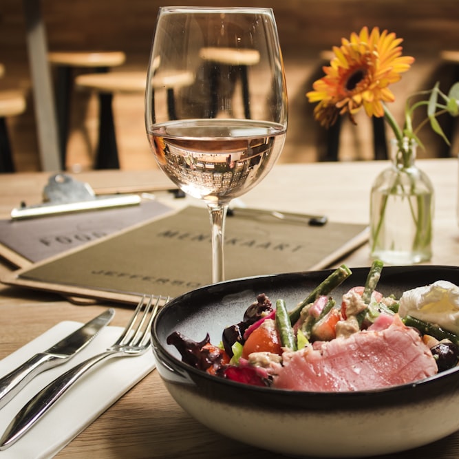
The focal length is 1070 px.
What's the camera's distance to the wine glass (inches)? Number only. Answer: 26.1
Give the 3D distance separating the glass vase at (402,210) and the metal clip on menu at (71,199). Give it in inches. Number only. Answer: 14.1
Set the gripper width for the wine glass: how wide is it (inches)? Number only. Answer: 3.4
